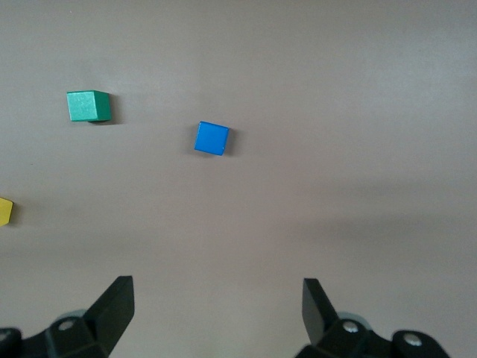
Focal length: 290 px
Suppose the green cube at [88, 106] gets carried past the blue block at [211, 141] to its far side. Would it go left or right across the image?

Right

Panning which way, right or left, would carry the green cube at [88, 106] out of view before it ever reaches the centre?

Right

